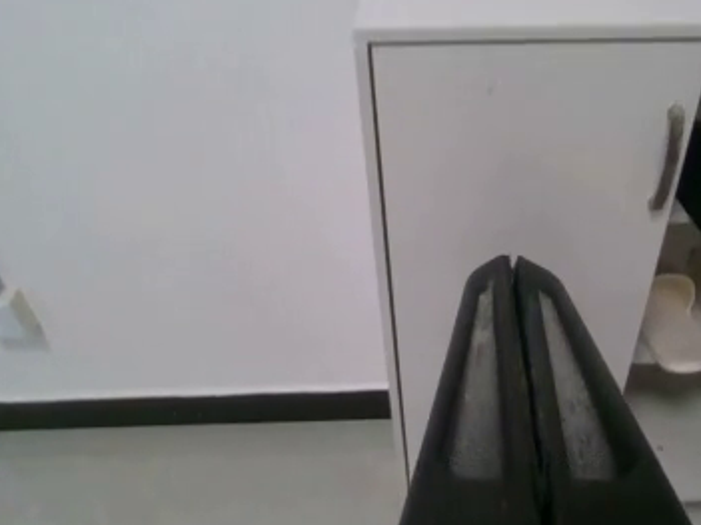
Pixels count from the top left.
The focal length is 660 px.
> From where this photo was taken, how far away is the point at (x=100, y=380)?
Maybe 128.0 cm.
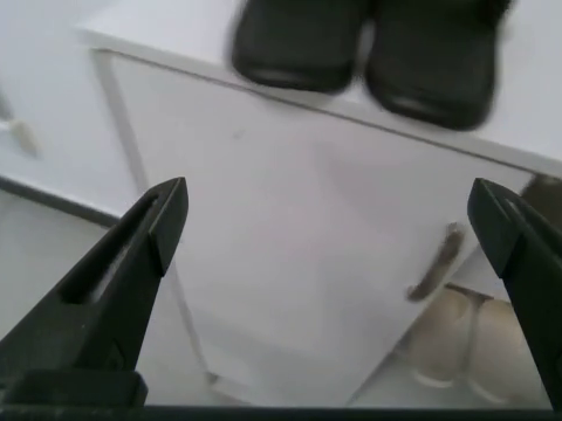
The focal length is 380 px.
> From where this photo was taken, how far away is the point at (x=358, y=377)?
Maybe 54.4 cm.
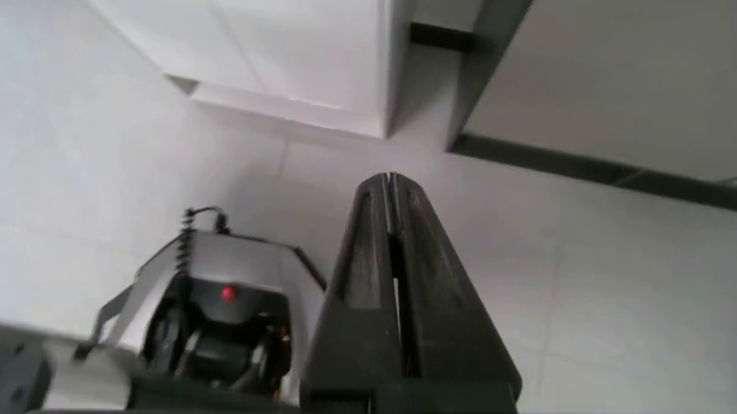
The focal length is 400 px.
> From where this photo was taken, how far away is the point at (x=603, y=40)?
Maybe 59.1 cm.
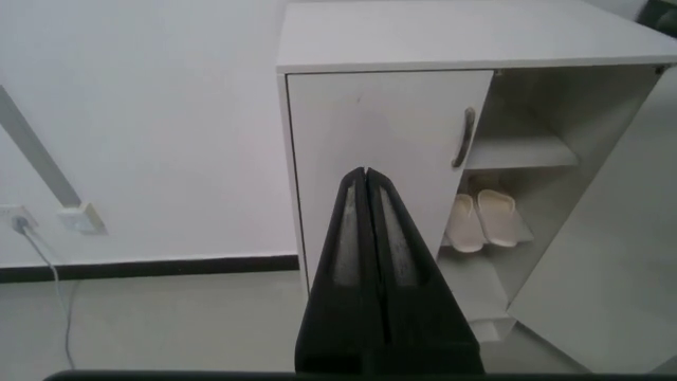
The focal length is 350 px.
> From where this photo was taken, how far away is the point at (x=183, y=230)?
Maybe 108.1 cm.
